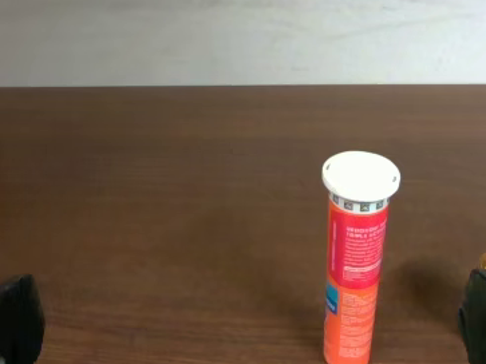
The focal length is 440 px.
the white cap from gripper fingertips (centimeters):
10
